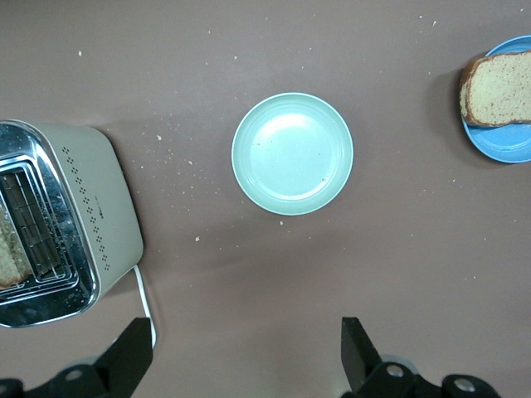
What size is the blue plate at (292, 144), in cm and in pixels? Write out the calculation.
Actual size ≈ 19.9 cm
Edge pixels: (292, 93), (292, 215)
Size in the image = 215 - 93 = 122 px
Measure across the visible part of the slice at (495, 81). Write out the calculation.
Actual size ≈ 10.6 cm
Edge pixels: (495, 55), (495, 126)
Size in the image = 126 - 55 = 71 px
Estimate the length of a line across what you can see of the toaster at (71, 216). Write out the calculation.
Actual size ≈ 24.8 cm
Edge pixels: (71, 127), (71, 315)
Size in the image = 315 - 127 = 188 px
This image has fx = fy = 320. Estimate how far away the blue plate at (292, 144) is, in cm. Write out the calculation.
Distance = focal length · actual size / size in the image = 320 · 19.9 / 122 = 52.2 cm
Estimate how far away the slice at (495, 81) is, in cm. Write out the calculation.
Distance = focal length · actual size / size in the image = 320 · 10.6 / 71 = 47.8 cm
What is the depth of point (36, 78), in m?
0.52
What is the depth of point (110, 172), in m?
0.49
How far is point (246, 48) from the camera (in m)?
0.51
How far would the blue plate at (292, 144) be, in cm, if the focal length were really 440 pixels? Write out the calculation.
Distance = focal length · actual size / size in the image = 440 · 19.9 / 122 = 71.8 cm
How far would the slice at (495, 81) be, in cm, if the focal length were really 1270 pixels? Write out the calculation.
Distance = focal length · actual size / size in the image = 1270 · 10.6 / 71 = 189.6 cm
